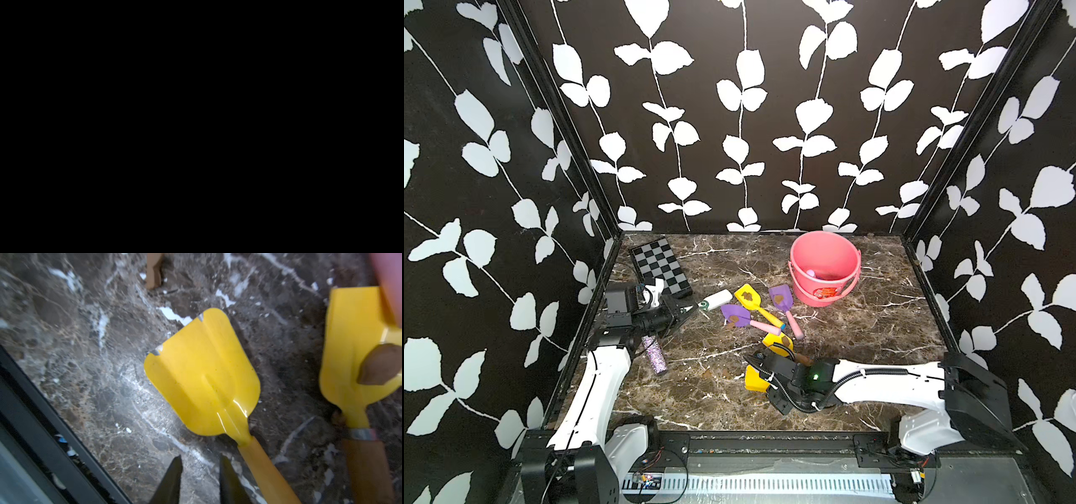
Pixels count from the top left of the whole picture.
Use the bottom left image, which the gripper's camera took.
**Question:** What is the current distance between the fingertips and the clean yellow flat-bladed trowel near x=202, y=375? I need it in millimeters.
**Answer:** 57 millimeters

